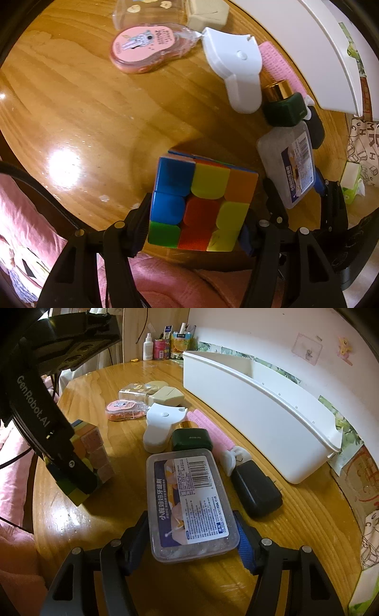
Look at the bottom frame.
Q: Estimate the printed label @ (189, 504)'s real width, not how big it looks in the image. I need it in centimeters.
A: about 4.4 centimeters
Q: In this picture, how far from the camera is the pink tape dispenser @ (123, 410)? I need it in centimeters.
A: about 18.0 centimeters
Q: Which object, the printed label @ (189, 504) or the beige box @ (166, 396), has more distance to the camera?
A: the beige box
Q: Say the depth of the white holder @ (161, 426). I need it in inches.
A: about 6.4 inches
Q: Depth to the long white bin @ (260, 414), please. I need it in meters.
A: about 0.153 meters
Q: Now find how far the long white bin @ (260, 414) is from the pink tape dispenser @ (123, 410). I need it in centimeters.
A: about 18.5 centimeters
